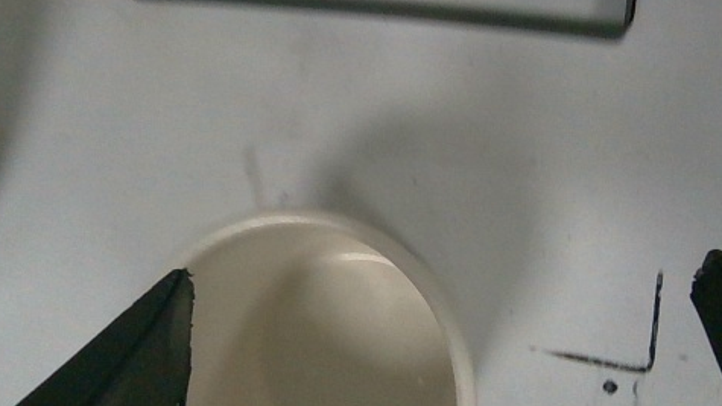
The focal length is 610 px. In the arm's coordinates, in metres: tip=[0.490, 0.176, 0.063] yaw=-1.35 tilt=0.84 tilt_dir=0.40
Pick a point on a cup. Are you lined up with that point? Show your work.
Cup: pixel (333, 379)
Spot straight below the gripper: (440, 288)
Error right in the image ≈ -0.048 m
Error up in the image ≈ -0.029 m
Image right, in the arm's axes = (cos(yaw), sin(yaw)) = (cos(-1.35), sin(-1.35)) = (0.219, -0.976)
Image up, in the arm's axes = (-sin(yaw), cos(yaw)) = (0.976, 0.219)
Move = error right × image right + error up × image up = -0.048 × (0.219, -0.976) + (-0.029) × (0.976, 0.219) = (-0.039, 0.040) m
Target = tip + move = (0.490, 0.176) + (-0.039, 0.040) = (0.451, 0.216) m
Distance to move = √((-0.039)² + 0.040²) = 0.056 m
Lined up (within 0.02 m)? 0.056 ≥ 0.02, so no
